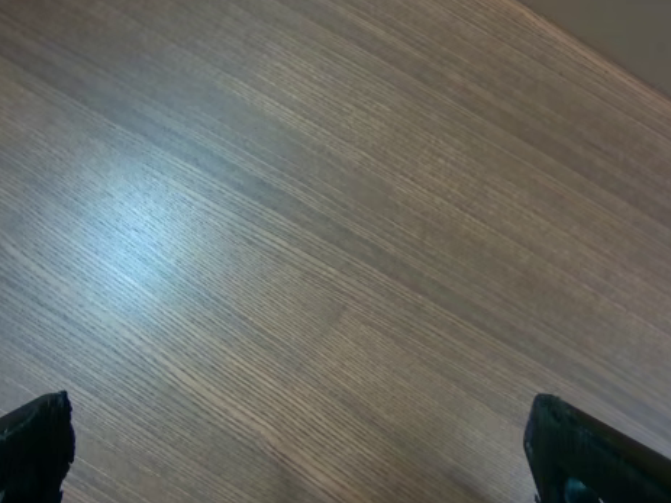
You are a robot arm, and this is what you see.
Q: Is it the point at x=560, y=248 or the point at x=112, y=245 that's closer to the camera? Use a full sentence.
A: Of the point at x=560, y=248 and the point at x=112, y=245, the one in front from the camera's view is the point at x=112, y=245.
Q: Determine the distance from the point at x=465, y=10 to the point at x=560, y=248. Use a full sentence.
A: A straight line from the point at x=465, y=10 to the point at x=560, y=248 would be 0.201 metres long.
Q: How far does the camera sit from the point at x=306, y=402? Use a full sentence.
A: From where the picture was taken, the point at x=306, y=402 is about 0.292 metres away.
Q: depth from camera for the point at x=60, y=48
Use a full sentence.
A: The distance between the camera and the point at x=60, y=48 comes out to 0.320 metres.
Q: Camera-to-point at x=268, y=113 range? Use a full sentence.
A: In this image, the depth of the point at x=268, y=113 is roughly 0.334 metres.
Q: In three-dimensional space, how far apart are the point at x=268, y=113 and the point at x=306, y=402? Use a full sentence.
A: The distance of the point at x=268, y=113 from the point at x=306, y=402 is about 0.199 metres.
